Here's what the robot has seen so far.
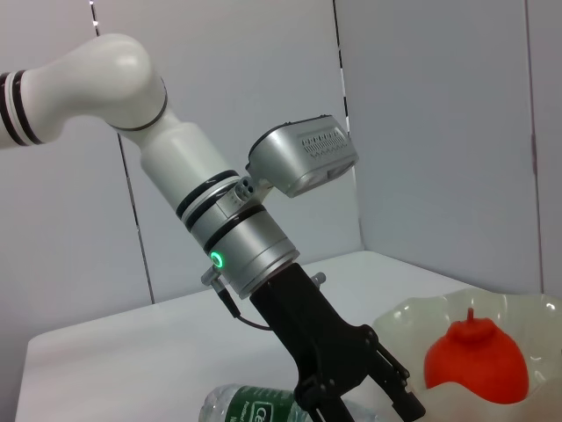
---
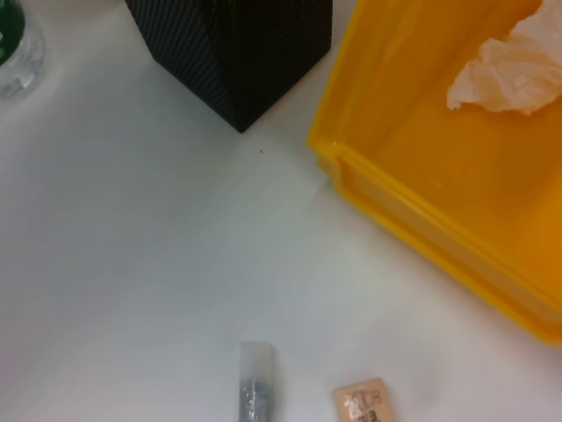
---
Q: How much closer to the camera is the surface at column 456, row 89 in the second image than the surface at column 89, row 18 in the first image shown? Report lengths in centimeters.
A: 53.9
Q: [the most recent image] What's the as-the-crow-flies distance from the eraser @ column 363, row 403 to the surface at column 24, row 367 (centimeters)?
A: 15.7
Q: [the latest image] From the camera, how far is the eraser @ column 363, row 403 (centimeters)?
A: 22.9
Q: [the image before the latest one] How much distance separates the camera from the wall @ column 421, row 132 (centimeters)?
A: 80.3
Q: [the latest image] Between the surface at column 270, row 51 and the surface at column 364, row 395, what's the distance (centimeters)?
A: 15.8
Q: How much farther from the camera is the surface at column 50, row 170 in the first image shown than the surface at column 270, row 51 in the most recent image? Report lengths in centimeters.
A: 56.8
